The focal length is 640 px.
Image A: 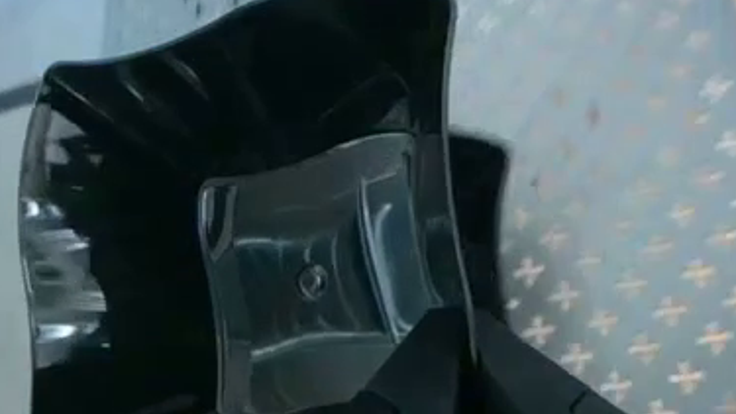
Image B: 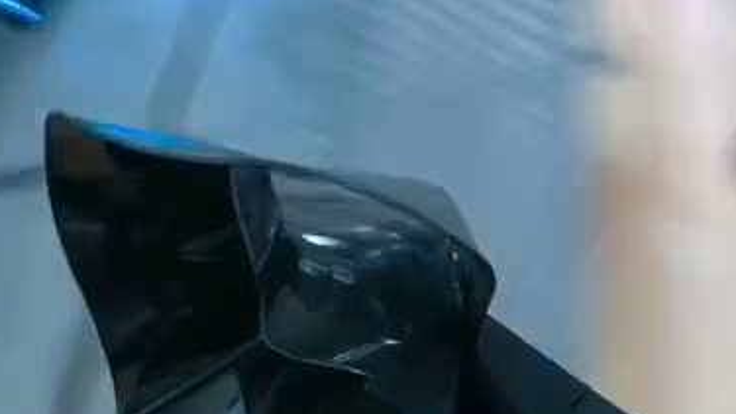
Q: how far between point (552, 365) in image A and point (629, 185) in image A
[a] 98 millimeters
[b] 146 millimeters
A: [a] 98 millimeters
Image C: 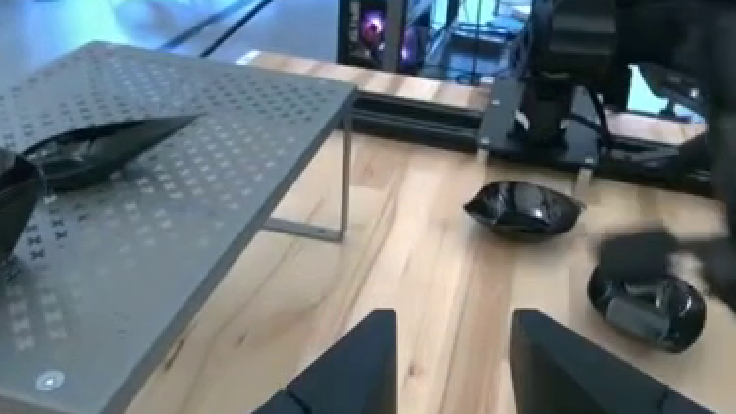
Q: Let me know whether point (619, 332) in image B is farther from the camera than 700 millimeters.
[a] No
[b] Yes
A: [a] No
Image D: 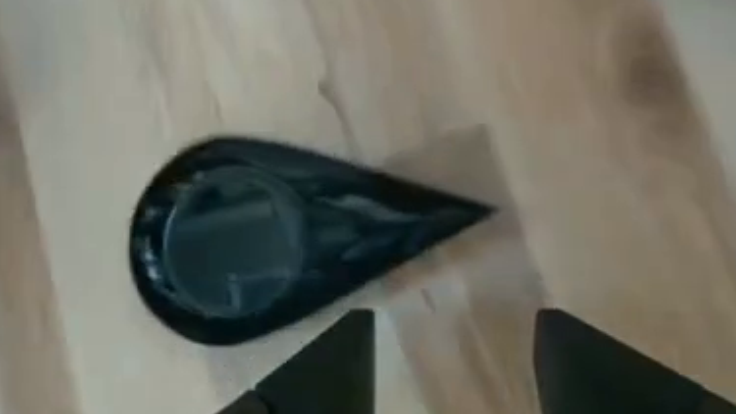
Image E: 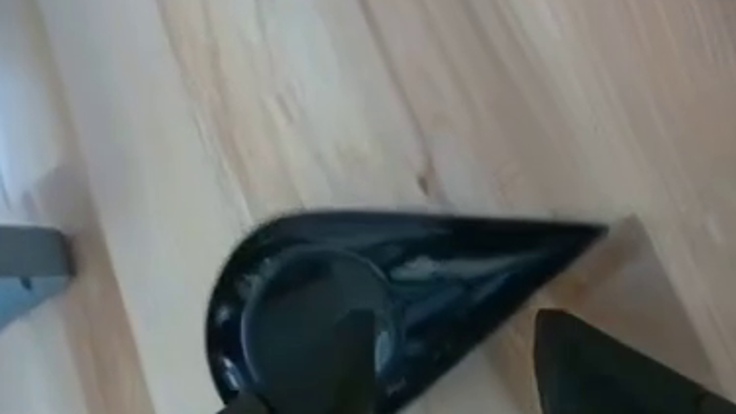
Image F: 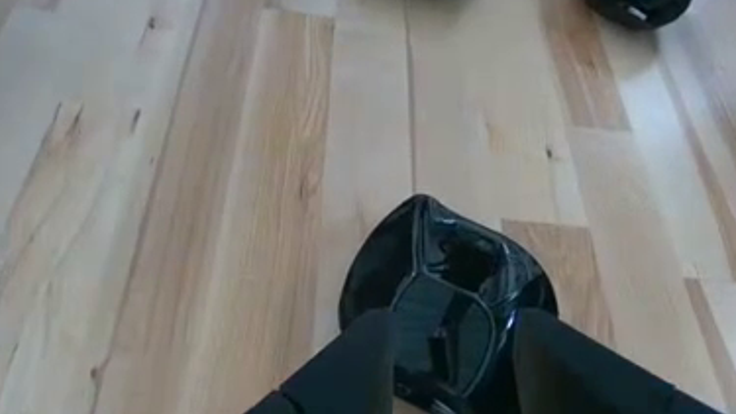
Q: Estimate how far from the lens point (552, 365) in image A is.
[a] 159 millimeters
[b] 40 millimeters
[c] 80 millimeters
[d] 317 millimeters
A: [c] 80 millimeters
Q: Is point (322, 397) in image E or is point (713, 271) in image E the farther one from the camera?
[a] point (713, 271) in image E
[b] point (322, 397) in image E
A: [a] point (713, 271) in image E
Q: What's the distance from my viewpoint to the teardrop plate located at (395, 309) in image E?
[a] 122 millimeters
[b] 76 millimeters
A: [a] 122 millimeters
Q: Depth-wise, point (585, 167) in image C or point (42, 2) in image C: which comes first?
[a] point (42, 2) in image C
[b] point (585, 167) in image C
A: [b] point (585, 167) in image C
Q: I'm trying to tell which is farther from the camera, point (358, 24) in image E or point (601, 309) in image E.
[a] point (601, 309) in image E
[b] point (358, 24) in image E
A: [b] point (358, 24) in image E
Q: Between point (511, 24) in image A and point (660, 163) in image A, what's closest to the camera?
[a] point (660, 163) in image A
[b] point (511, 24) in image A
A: [a] point (660, 163) in image A
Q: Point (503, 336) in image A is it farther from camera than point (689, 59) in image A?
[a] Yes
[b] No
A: [b] No
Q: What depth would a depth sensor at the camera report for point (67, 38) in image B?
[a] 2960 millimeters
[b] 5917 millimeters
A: [a] 2960 millimeters
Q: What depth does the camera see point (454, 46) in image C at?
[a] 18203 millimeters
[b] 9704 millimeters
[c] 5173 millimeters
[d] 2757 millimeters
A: [d] 2757 millimeters
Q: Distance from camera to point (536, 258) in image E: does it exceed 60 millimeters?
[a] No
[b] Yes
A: [b] Yes
